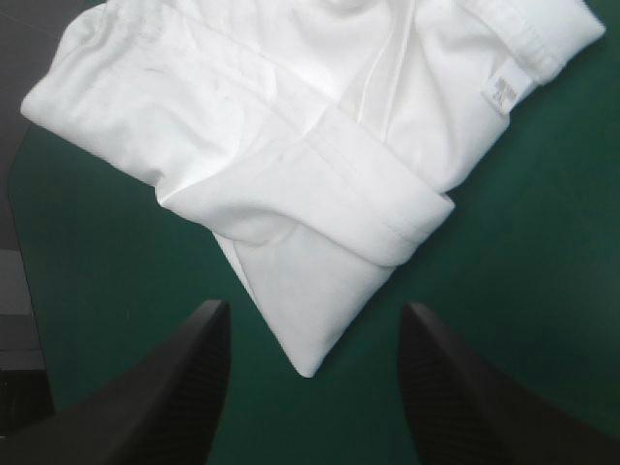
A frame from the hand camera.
proximity winner pixel (x=63, y=159) vs pixel (x=294, y=352)	pixel (x=294, y=352)
pixel (x=171, y=75) distance from viewpoint (centimeters)	27
pixel (x=315, y=130) depth value (centimeters)	23
spatial distance pixel (x=294, y=352) to pixel (x=63, y=159) (centimeters)	37
pixel (x=375, y=425) depth (from camera) (centimeters)	19
